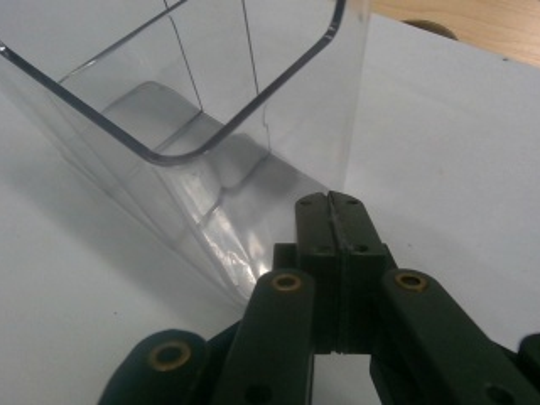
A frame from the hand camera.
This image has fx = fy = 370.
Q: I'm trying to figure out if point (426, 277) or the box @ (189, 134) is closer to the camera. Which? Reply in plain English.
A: That would be point (426, 277).
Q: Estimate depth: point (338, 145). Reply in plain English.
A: Its depth is about 0.170 m.
